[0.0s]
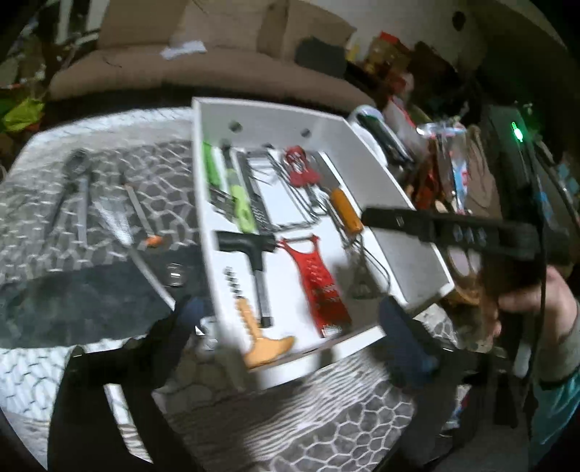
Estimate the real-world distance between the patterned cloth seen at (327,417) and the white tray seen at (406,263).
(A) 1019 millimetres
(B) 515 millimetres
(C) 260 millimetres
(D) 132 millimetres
C
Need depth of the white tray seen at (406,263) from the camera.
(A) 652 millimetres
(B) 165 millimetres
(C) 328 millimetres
C
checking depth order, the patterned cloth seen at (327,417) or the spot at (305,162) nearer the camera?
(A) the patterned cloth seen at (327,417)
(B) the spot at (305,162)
A
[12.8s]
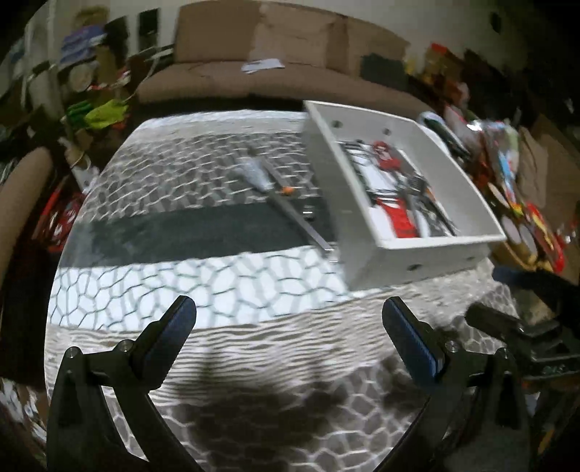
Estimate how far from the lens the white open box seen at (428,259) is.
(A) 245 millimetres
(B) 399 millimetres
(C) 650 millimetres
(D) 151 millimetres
A
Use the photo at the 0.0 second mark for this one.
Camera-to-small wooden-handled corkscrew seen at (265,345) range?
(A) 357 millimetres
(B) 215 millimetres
B
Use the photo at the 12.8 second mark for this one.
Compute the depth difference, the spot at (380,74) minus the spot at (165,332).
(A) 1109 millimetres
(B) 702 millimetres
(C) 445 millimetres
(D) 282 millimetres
A
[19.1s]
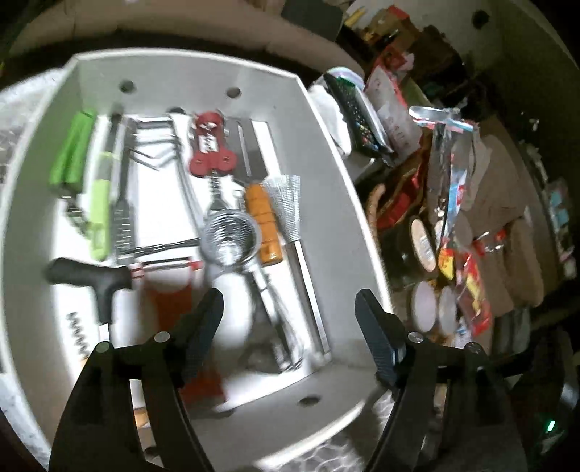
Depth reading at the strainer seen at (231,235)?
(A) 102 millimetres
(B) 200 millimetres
B
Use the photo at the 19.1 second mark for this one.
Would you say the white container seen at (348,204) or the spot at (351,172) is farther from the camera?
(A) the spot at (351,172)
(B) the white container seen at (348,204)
A
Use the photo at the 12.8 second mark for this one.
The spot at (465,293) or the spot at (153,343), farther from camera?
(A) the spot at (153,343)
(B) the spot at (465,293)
B
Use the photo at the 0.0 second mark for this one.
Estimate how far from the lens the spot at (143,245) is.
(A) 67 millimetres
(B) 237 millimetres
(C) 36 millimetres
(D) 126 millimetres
B
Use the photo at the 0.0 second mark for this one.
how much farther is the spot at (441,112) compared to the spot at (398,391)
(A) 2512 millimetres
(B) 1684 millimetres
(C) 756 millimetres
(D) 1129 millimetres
B
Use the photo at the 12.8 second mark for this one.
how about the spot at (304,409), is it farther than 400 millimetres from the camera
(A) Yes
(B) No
B
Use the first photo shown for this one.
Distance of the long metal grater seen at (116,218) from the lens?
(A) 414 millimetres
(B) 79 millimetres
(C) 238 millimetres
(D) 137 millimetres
C
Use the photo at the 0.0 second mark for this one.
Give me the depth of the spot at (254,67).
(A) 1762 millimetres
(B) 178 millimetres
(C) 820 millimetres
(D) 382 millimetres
C
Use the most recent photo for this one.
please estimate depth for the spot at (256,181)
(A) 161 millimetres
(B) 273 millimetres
B
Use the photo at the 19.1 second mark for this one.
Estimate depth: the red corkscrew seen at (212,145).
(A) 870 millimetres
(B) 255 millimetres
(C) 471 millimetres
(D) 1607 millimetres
B
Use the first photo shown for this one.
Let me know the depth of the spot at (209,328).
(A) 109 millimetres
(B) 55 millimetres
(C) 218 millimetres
C
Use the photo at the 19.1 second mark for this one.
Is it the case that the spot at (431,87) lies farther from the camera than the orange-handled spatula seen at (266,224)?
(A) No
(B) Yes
B
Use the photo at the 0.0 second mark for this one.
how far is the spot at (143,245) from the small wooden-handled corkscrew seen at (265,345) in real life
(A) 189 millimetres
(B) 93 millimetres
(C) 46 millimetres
A
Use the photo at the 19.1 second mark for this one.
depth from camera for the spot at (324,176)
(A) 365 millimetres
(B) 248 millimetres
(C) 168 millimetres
B
